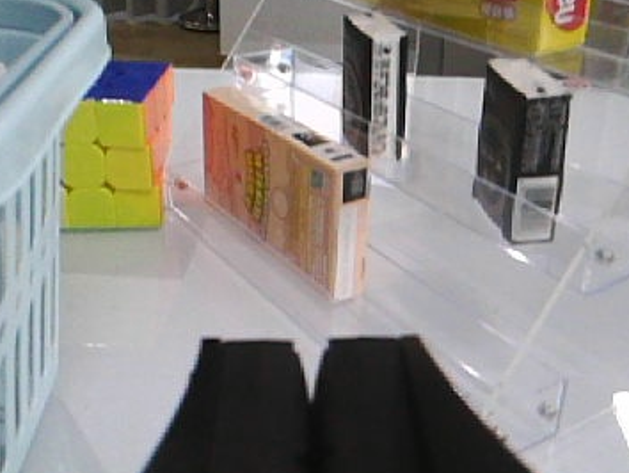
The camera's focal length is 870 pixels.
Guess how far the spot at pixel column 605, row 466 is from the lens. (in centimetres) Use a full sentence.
From where the picture was taken, the spot at pixel column 605, row 466 is about 40.3cm away.

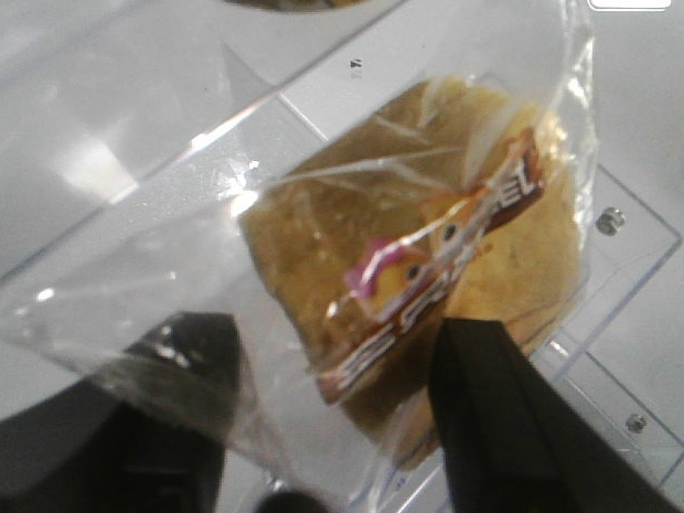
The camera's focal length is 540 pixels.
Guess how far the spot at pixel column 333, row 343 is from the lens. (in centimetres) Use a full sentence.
From where the picture was taken, the spot at pixel column 333, row 343 is about 10.5cm away.

